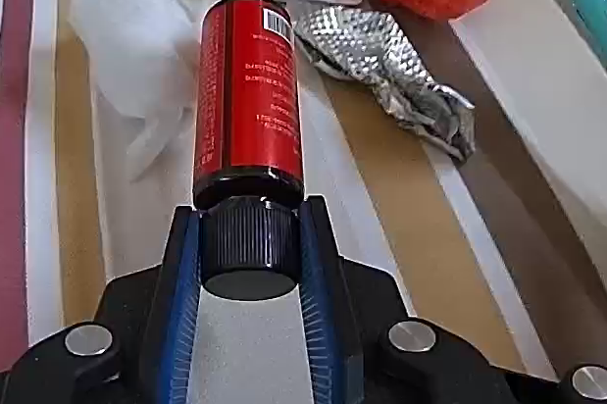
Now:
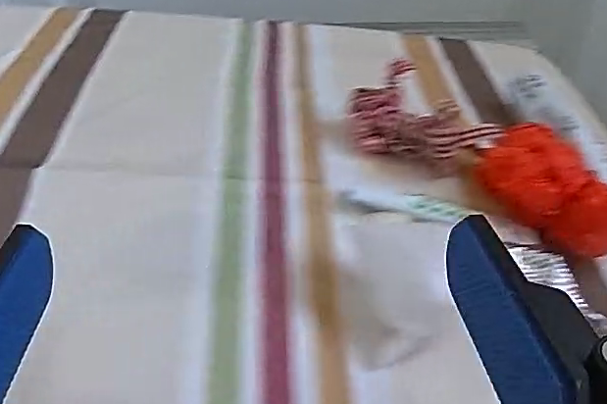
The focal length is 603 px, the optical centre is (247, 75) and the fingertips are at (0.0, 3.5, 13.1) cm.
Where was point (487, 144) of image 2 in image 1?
out of view
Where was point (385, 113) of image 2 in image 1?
out of view
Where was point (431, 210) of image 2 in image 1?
out of view
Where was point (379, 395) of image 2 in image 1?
[133, 202]
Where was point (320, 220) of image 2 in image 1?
out of view
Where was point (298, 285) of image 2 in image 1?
[42, 77]
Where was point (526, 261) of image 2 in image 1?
[345, 24]
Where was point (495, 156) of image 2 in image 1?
out of view
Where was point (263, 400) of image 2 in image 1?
out of view
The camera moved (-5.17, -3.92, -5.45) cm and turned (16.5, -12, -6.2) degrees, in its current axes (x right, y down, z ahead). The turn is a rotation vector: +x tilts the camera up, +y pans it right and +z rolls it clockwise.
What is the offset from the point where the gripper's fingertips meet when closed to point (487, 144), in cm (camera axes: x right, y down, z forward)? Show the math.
Match in image 1: out of view, so can't triangulate
Depth ≈ 31.2 cm
Right of the camera ≈ 13.2 cm
Down from the camera ≈ 3.8 cm
Offset = (right, down, depth) − fingertips = (13.2, 3.8, 31.2) − (0.0, 3.5, 13.1) = (13.2, 0.3, 18.1) cm
Between the fingers? no
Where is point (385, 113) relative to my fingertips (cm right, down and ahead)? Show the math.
Match in image 1: out of view, so can't triangulate
Depth ≈ 32.8 cm
Right of the camera = (x − centre x) × depth ÷ focal length = (385 − 247) × 32.8 ÷ 603 = 7.5 cm
Down from the camera = (y − centre y) × depth ÷ focal length = (113 − 75) × 32.8 ÷ 603 = 2.1 cm
Offset = (right, down, depth) − fingertips = (7.5, 2.1, 32.8) − (0.0, 3.5, 13.1) = (7.5, -1.4, 19.7) cm
Between the fingers? no
